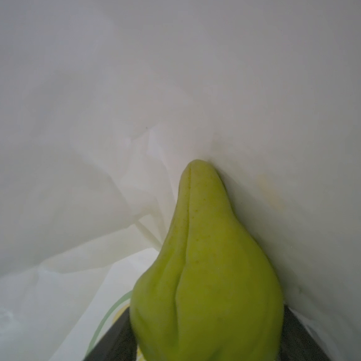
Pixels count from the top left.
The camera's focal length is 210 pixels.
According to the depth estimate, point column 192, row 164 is 10 centimeters from the camera.
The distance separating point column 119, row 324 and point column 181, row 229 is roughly 4 centimeters.
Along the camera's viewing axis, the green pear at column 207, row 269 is 7 centimeters out.
